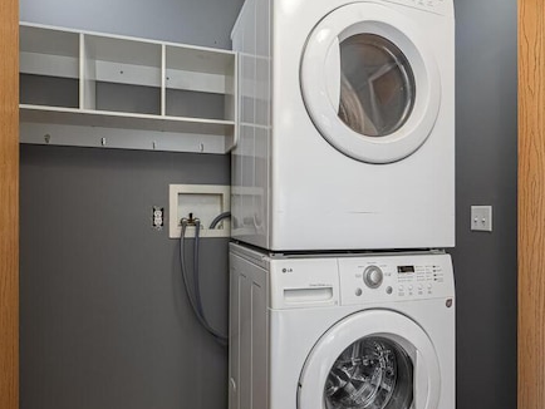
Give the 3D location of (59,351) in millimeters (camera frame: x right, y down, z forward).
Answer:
(-930, 647, 1882)

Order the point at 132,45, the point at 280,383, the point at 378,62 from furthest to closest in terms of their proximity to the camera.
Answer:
the point at 132,45 > the point at 378,62 > the point at 280,383

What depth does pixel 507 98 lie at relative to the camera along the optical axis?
1780 millimetres

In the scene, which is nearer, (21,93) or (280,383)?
(280,383)

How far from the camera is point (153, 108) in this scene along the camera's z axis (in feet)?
6.58

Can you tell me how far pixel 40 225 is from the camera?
1866 millimetres

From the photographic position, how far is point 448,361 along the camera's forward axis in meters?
1.39

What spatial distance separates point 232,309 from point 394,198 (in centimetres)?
90

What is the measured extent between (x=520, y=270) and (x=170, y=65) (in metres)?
1.70

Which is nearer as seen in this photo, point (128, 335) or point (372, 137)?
point (372, 137)

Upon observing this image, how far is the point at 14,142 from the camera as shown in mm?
1172

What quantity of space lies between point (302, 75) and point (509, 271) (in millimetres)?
1254

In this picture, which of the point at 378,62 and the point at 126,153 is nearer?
the point at 378,62

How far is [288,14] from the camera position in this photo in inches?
50.7

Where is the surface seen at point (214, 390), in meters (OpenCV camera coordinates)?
(-0.28, 0.92, 2.07)

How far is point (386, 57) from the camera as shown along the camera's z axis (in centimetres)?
145

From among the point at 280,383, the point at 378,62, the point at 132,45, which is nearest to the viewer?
the point at 280,383

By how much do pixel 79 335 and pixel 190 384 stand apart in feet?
1.83

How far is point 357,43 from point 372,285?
81cm

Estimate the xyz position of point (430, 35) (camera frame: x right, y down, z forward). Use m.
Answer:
(0.55, -0.59, 1.43)

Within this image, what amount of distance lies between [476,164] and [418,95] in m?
0.73

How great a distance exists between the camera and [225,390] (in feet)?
6.85

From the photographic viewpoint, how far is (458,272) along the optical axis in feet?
6.79
